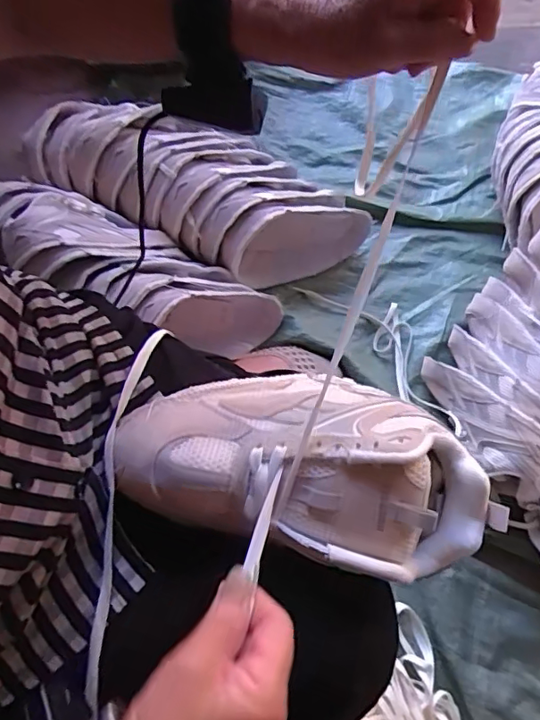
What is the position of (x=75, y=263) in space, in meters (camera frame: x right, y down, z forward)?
(-0.262, -0.129, 0.718)

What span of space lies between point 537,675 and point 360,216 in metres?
0.690

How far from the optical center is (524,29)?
3.660 feet

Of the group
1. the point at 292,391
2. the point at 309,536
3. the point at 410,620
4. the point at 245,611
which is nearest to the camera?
the point at 245,611

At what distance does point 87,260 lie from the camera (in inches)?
28.51

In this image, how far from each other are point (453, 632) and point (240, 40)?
72.9 cm

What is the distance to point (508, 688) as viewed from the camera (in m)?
0.702

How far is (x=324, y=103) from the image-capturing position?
1006 millimetres

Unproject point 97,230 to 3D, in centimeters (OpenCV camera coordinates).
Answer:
(-24.4, -18.3, 75.6)

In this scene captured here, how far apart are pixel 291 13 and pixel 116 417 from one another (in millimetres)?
297

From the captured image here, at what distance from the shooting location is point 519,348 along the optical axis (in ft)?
2.396

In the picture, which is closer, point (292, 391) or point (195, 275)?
point (292, 391)

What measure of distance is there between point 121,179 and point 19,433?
586 mm

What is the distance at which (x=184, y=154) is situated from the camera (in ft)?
2.593

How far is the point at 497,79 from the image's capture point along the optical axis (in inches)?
39.79

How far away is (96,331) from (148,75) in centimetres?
72.9

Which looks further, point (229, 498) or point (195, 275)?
point (195, 275)

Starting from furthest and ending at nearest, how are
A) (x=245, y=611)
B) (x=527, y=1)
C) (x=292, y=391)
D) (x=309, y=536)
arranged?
(x=527, y=1), (x=292, y=391), (x=309, y=536), (x=245, y=611)

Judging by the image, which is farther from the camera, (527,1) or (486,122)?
(527,1)

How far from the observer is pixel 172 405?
0.394 m

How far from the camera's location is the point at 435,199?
0.942 m

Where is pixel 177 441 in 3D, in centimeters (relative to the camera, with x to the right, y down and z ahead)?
(-6.2, 5.5, 35.9)

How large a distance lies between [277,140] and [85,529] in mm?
797
